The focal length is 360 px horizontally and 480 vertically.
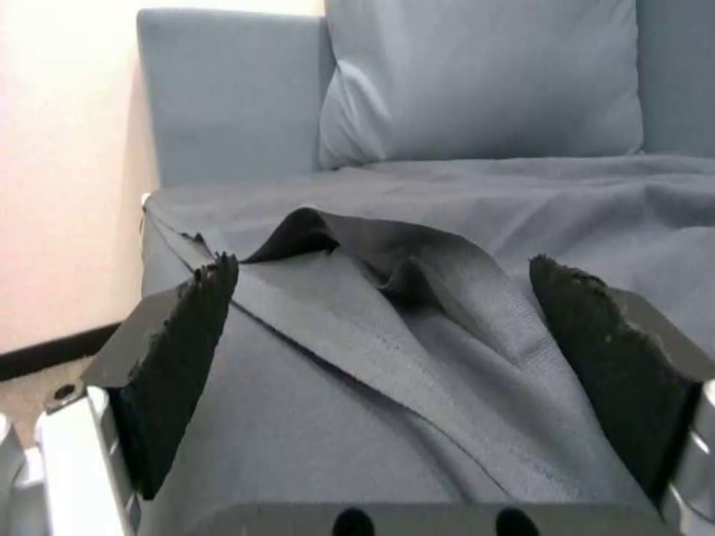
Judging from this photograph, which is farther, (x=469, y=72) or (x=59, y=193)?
(x=59, y=193)

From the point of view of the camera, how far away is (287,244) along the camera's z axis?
23.9 centimetres

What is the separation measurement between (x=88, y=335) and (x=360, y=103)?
0.79 m

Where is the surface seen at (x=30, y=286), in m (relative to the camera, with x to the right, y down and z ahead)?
(-0.766, 0.028, 0.848)

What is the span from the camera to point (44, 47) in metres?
0.78

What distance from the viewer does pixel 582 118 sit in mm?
658

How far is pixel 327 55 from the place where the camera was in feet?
2.96

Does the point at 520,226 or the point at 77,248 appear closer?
the point at 520,226

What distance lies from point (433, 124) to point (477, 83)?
0.302 ft

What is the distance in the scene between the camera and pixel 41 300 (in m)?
0.86

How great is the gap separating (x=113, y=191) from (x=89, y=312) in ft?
0.79

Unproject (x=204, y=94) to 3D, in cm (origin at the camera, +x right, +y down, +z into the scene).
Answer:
(-33.6, -29.1, 79.6)

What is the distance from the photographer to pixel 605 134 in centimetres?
66.7

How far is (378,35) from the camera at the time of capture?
73.2cm

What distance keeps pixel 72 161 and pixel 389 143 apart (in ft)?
2.40

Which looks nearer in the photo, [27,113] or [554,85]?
[554,85]

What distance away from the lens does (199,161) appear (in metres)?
0.82
